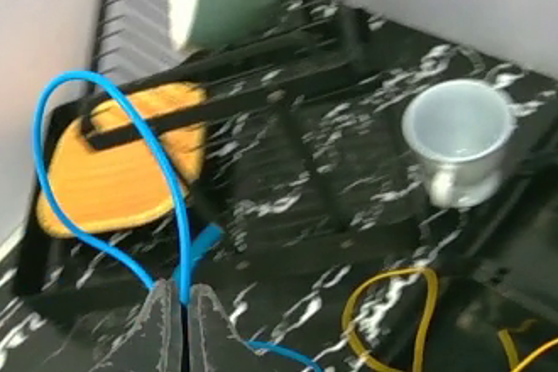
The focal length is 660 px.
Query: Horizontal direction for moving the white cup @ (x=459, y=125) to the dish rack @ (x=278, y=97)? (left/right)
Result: left
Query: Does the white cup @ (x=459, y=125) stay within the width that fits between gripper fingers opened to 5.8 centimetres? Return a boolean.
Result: false
